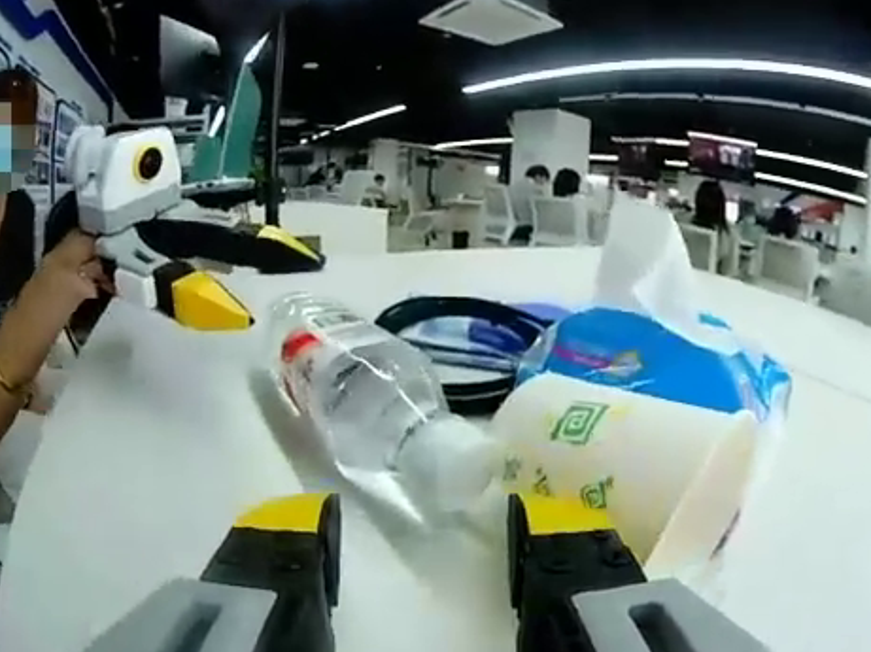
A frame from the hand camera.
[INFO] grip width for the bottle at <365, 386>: 5.8 cm
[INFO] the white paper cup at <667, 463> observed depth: 8.6 cm
